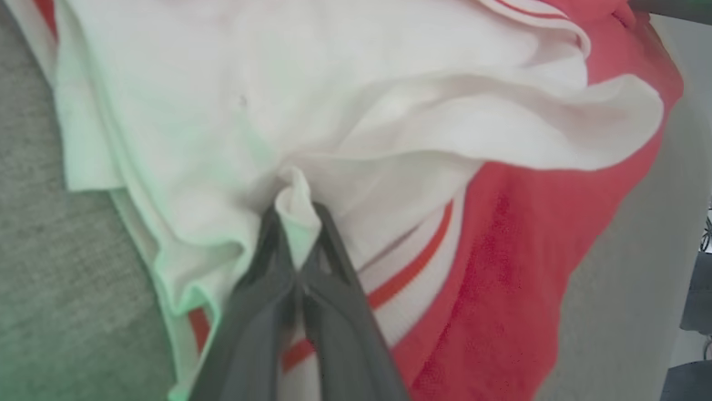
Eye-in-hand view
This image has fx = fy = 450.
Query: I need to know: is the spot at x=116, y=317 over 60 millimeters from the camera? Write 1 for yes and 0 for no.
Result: 1
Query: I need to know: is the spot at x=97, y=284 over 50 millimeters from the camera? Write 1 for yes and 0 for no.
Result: 1
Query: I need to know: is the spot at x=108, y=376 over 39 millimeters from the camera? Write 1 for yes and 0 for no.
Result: 1
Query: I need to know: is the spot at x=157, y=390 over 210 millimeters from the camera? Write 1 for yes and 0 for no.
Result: 0
